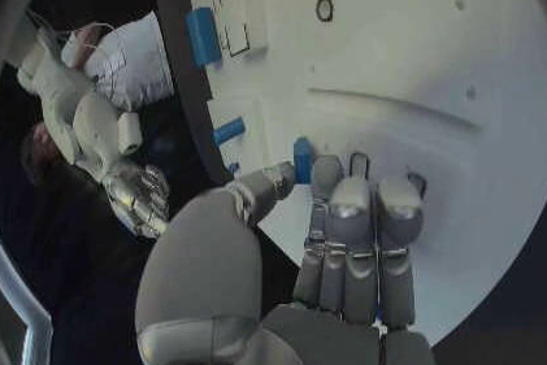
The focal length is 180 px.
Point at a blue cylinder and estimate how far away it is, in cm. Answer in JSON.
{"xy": [234, 127], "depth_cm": 19.4}
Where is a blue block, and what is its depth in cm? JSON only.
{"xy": [202, 26], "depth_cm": 15.6}
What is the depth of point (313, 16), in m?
0.08
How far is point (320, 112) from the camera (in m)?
0.12
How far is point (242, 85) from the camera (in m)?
0.18
